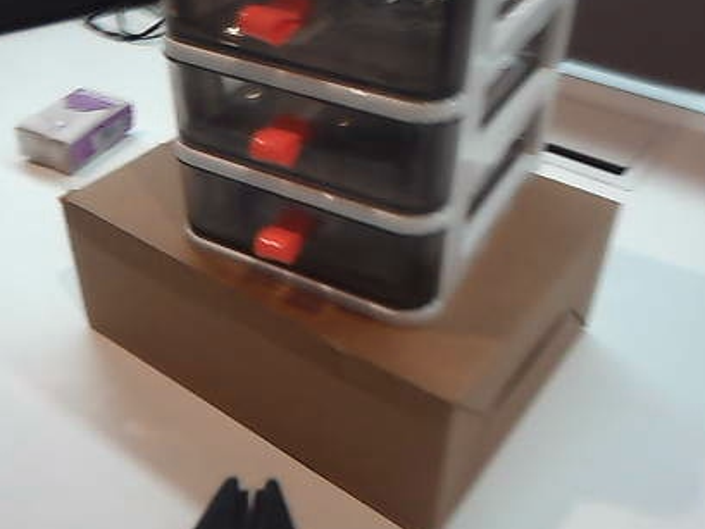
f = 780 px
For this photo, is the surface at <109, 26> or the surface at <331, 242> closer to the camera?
Between the surface at <109, 26> and the surface at <331, 242>, the one closer to the camera is the surface at <331, 242>.
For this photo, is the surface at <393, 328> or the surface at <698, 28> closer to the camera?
Between the surface at <393, 328> and the surface at <698, 28>, the one closer to the camera is the surface at <393, 328>.
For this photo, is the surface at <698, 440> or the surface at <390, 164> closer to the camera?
Between the surface at <698, 440> and the surface at <390, 164>, the one closer to the camera is the surface at <390, 164>.
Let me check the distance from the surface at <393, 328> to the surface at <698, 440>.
The Euclidean distance from the surface at <393, 328> to the surface at <698, 440> measures 18.1cm.
